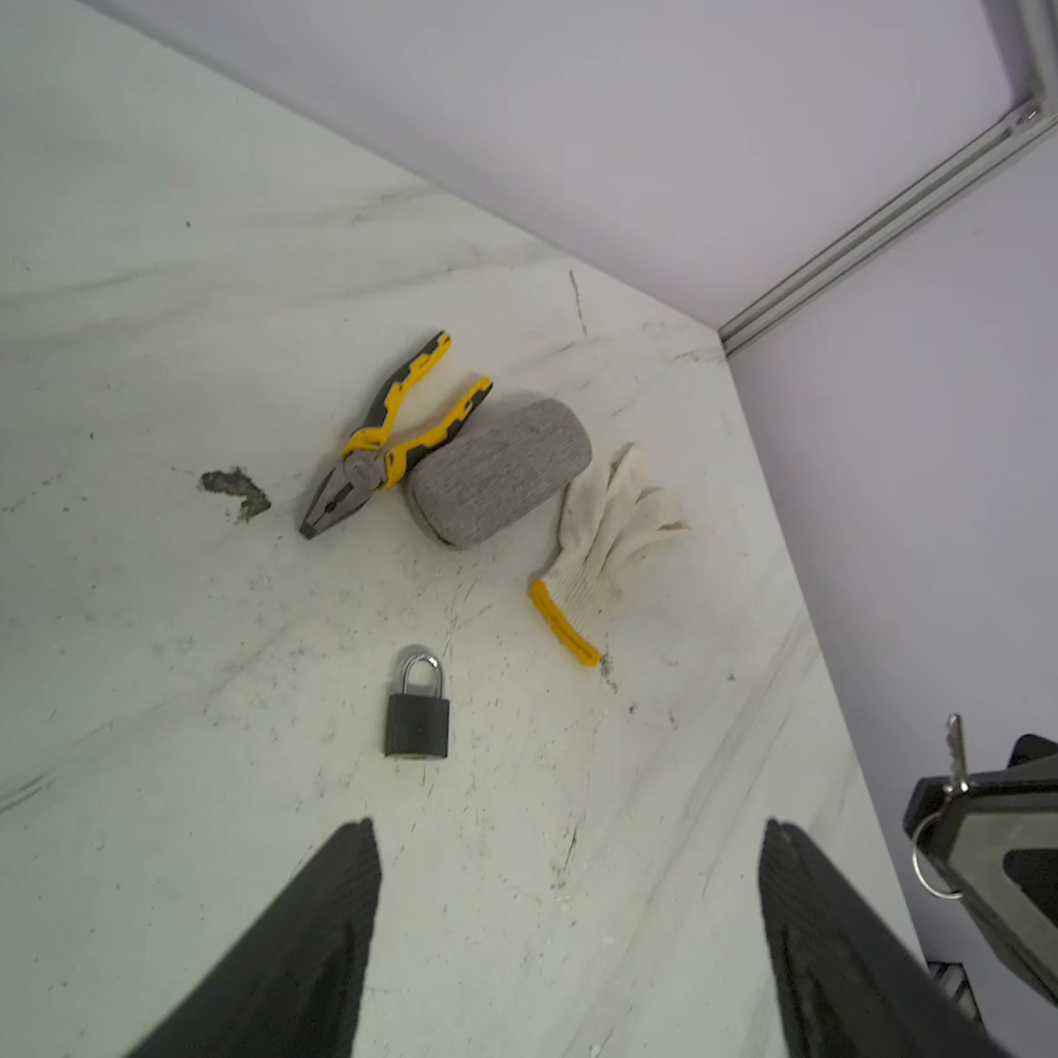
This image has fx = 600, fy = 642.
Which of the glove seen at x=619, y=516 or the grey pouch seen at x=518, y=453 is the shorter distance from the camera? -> The grey pouch.
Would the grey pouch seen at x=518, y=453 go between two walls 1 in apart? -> No.
